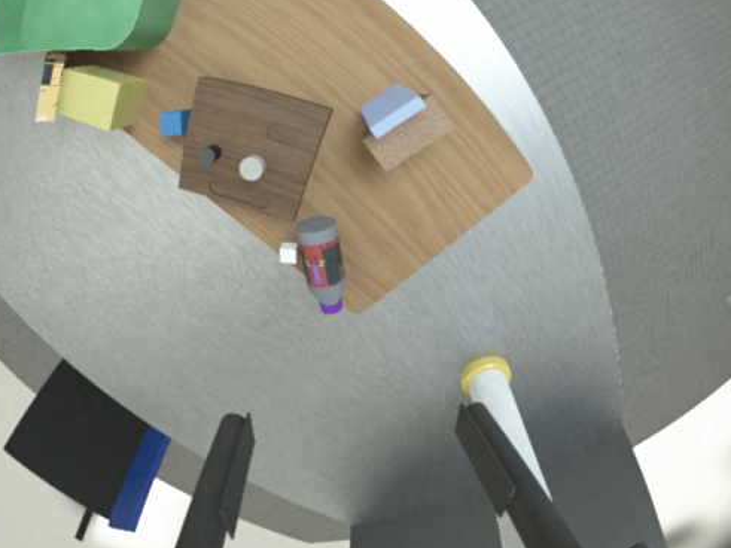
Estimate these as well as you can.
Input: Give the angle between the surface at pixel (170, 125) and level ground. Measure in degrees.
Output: 0°
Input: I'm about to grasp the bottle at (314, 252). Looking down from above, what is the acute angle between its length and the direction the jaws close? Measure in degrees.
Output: 81°
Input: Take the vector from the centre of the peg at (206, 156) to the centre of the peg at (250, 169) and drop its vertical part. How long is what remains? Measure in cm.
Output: 5.0 cm
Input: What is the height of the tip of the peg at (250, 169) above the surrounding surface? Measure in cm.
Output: 1.3 cm
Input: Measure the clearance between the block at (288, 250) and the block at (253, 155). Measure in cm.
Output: 3.8 cm
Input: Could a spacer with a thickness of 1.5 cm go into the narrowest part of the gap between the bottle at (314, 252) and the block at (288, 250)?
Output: no
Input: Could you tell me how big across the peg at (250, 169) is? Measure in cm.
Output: 2.6 cm
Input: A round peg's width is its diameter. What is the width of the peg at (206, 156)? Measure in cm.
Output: 1.9 cm
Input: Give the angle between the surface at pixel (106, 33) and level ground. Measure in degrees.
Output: 0°
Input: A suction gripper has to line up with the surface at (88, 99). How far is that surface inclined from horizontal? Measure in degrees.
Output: 0°
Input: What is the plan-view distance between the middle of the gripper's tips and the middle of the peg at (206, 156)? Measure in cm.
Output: 16.8 cm
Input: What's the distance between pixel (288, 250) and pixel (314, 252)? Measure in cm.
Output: 5.0 cm
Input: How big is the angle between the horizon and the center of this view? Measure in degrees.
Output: 58°
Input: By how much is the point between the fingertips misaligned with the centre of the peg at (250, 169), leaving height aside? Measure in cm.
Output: 12.0 cm
